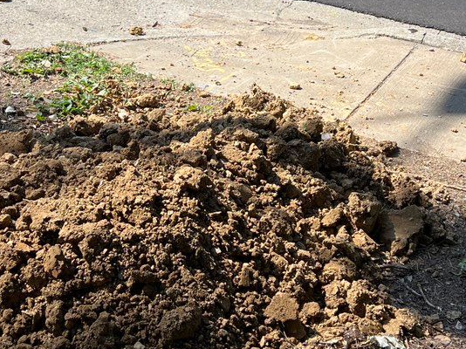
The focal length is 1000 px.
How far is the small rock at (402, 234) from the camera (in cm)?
358.4
